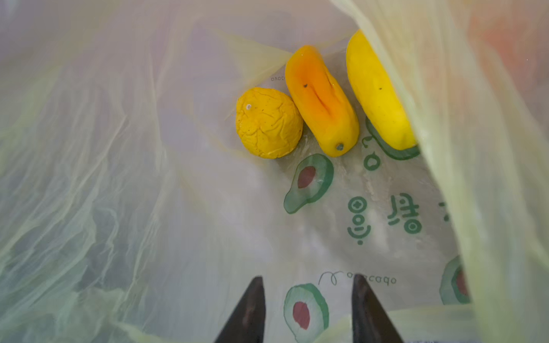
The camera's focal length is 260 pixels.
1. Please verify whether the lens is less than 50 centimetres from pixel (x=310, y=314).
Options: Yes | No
Yes
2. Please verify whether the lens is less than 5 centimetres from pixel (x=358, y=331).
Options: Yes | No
No
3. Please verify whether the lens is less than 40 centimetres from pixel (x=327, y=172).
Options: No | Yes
Yes
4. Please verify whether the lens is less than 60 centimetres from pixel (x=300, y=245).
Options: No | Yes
Yes
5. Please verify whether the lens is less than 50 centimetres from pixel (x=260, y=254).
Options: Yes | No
Yes
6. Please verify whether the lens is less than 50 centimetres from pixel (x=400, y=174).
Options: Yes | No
Yes
